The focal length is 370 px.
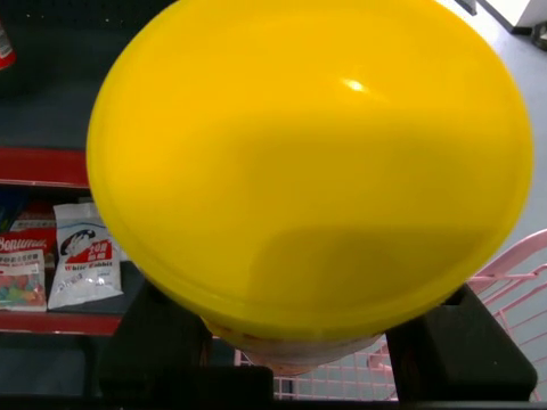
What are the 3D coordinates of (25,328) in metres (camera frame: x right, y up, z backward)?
(-0.477, -0.238, -0.702)

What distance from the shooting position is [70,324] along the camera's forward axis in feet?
2.297

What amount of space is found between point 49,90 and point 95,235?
0.368 meters

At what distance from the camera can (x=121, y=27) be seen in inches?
22.81

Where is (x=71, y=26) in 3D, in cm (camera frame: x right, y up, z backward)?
(-31.6, 27.8, -57.1)

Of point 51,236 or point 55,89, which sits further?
point 51,236

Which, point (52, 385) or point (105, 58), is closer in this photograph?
point (105, 58)

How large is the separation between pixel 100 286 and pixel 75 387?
0.458 meters

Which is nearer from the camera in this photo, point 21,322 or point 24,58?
point 24,58

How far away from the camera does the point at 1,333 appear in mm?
1023

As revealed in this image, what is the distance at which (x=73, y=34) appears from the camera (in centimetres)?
56.0

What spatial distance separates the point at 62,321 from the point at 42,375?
1.401 feet

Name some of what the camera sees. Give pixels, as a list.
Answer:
- yellow lid (310,160)

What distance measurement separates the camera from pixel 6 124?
1.311 feet

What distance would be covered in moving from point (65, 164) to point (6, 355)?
3.053ft

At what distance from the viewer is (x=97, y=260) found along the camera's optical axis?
72.4 cm

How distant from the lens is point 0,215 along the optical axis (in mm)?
780

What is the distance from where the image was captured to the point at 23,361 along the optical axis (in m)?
0.996
